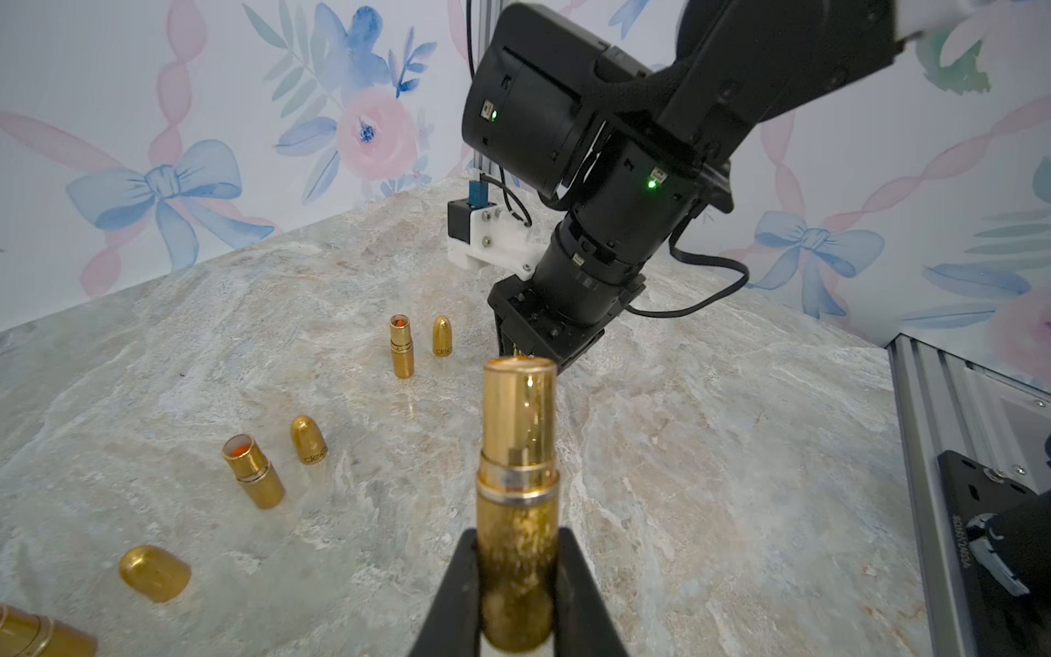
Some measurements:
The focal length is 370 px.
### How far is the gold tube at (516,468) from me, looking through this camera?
The gold tube at (516,468) sits about 75 mm away.

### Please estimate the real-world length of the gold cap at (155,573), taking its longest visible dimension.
I'd guess 38 mm.

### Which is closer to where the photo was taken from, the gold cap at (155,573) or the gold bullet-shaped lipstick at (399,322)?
The gold cap is in front.

